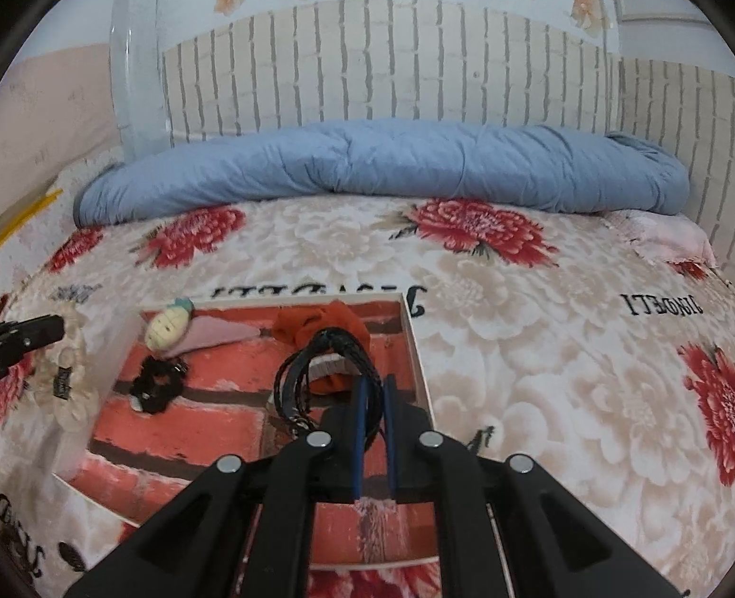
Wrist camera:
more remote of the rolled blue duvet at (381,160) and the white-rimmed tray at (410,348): the rolled blue duvet
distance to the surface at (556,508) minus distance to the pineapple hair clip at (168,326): -202mm
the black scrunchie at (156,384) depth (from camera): 217mm
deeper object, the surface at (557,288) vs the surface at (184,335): the surface at (557,288)
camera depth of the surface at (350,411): 87mm
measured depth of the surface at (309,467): 62mm
